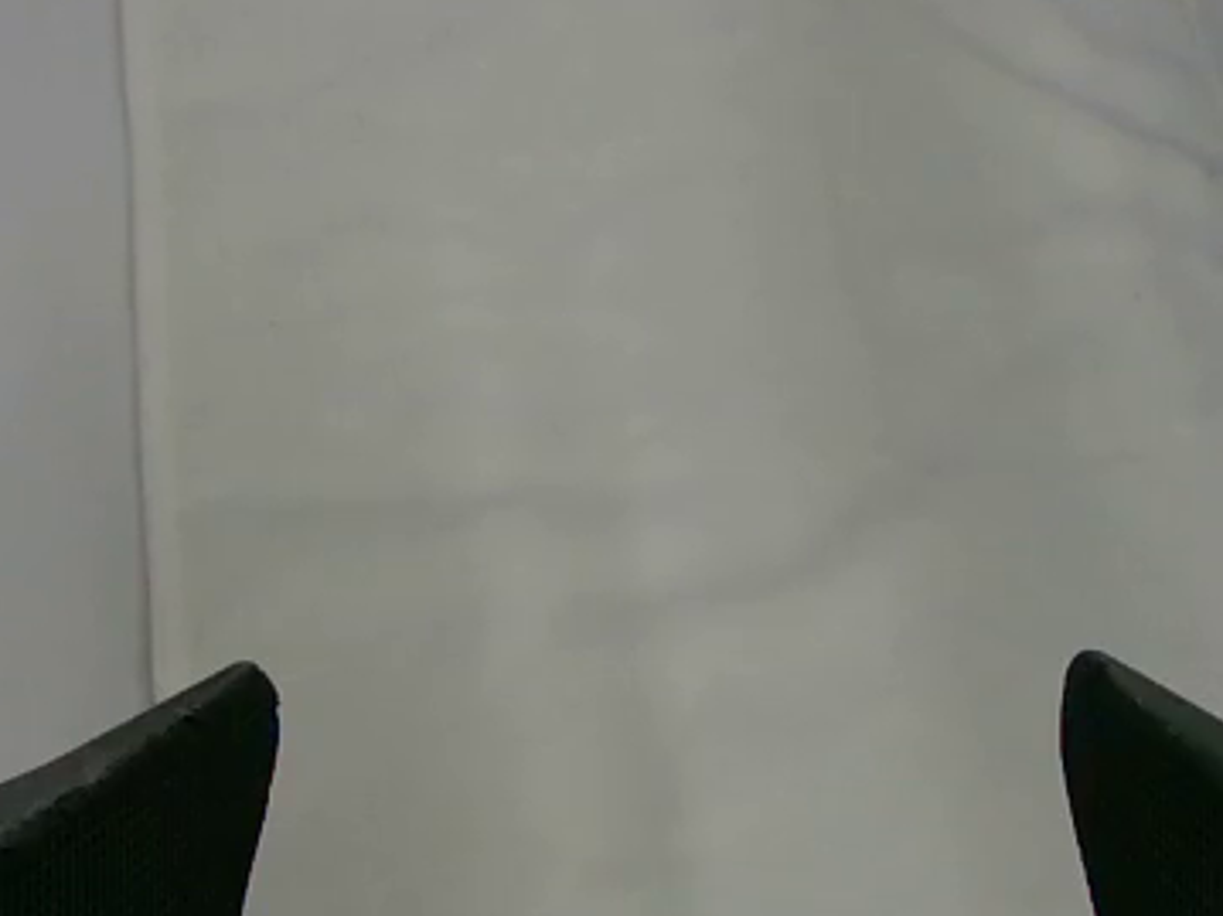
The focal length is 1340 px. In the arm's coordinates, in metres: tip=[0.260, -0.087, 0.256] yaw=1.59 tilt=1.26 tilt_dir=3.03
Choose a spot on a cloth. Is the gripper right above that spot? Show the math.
Cloth: at (713, 328)
Spot straight below the gripper: (325, 851)
Error right in the image: about 0.117 m
Error up in the image: about 0.181 m
Image right, in the arm's axes = (cos(yaw), sin(yaw)) = (cos(1.59), sin(1.59)) = (-0.019, 1.000)
Image up, in the arm's axes = (-sin(yaw), cos(yaw)) = (-1.000, -0.019)
Move = error right * image right + error up * image up = 0.117 * (-0.019, 1.000) + 0.181 * (-1.000, -0.019) = (-0.183, 0.114) m
New position = tip + move = (0.260, -0.087) + (-0.183, 0.114) = (0.077, 0.027) m
Length of the move = sqrt((-0.183)^2 + 0.114^2) = 0.216 m
Lined up (within 0.02 m)? 0.216 >= 0.02, so no
